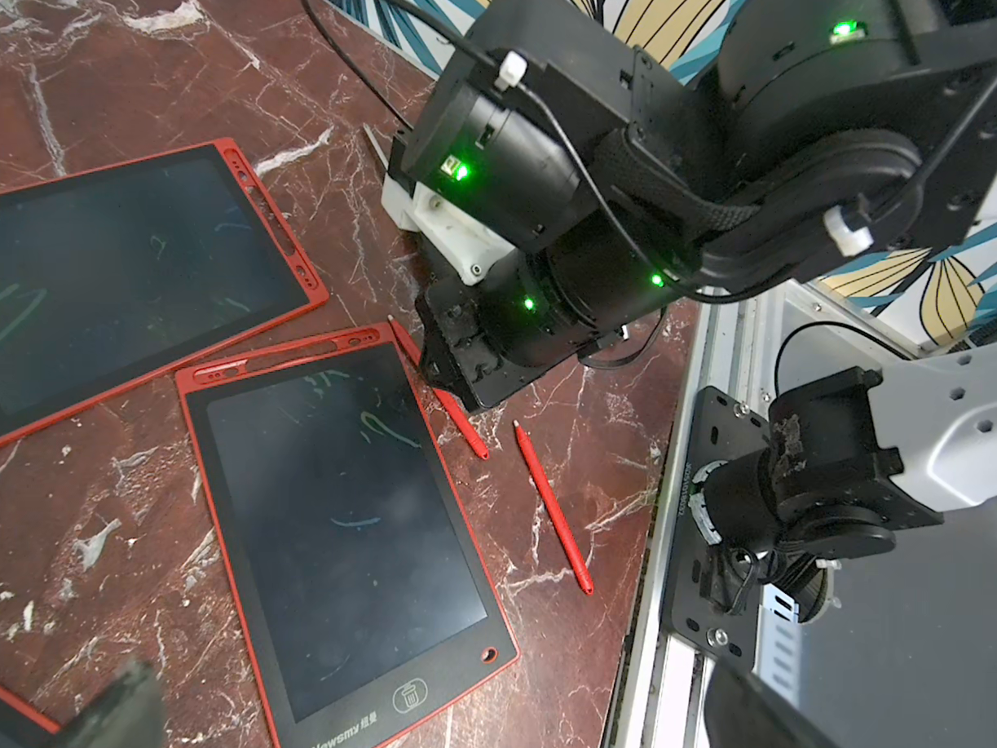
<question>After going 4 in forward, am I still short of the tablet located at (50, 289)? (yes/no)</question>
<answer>Yes.</answer>
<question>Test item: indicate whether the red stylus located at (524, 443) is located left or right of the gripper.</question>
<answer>For the red stylus located at (524, 443), it's right.</answer>
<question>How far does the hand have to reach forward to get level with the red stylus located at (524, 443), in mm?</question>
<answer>About 267 mm, forward only.</answer>
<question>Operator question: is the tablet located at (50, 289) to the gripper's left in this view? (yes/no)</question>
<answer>Yes.</answer>
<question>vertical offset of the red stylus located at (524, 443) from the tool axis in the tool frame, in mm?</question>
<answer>Move 133 mm down.</answer>
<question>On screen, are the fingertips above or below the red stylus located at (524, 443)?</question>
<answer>In the frame, the fingertips are below the red stylus located at (524, 443).</answer>
